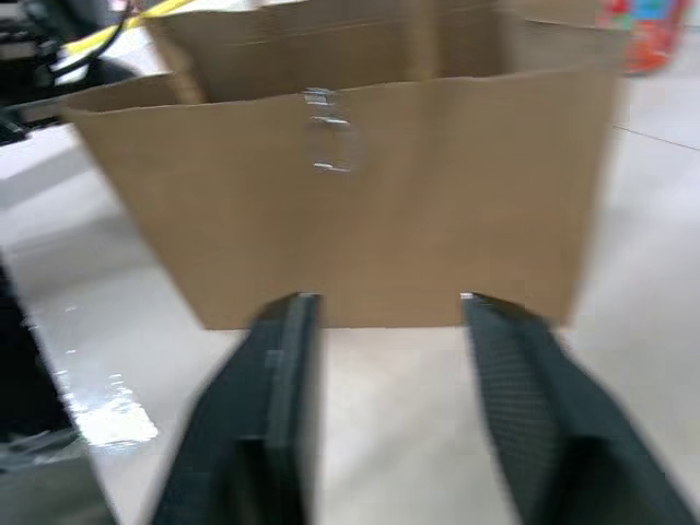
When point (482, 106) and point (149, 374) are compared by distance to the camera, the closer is point (482, 106).
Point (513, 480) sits 71 mm from the camera.
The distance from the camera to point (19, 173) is 440 mm.
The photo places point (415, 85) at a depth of 139 mm.
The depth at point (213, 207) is 184 mm.
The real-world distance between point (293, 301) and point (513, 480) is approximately 50 mm.
